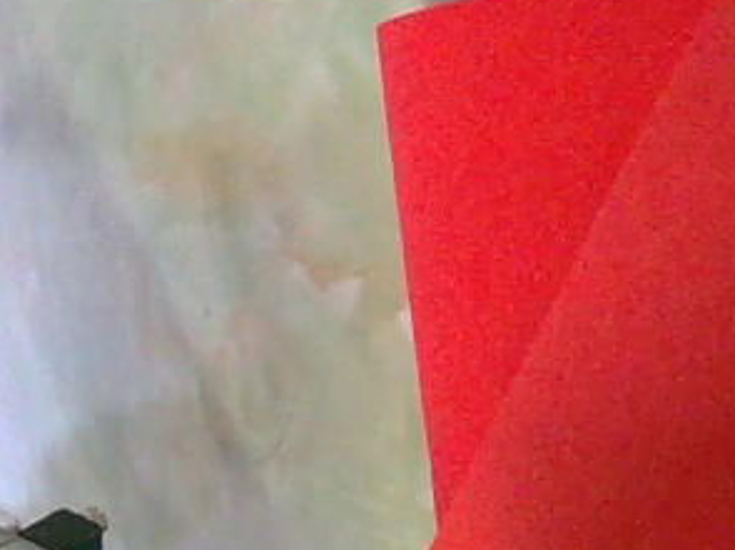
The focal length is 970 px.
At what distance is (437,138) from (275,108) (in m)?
0.048

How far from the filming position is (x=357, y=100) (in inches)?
4.77

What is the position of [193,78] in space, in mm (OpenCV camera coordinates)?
(-28, -32, 167)

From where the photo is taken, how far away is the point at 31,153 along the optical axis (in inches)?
11.20

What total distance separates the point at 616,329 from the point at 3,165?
283 millimetres

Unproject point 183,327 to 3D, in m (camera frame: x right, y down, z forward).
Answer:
(-0.036, 0.011, 0.195)

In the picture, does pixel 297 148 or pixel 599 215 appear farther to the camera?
pixel 297 148

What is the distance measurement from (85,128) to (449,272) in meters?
0.150

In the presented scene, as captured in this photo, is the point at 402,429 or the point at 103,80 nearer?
the point at 402,429

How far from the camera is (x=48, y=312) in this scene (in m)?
0.307

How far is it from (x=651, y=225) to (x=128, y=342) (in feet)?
0.588

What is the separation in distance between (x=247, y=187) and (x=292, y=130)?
0.80 inches

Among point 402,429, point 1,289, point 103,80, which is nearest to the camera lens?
point 402,429

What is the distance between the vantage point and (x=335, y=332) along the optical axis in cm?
13.7

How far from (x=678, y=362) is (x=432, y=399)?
1.65 inches

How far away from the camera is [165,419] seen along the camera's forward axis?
218 millimetres

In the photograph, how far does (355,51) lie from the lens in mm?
120

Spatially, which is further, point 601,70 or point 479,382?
point 479,382

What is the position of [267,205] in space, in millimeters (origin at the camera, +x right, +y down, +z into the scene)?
(-14, -10, 150)

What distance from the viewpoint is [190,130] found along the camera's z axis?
173 mm

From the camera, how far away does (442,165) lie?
0.099m

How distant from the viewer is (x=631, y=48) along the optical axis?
0.076 m

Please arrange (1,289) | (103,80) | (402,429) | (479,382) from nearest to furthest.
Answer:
(479,382) → (402,429) → (103,80) → (1,289)
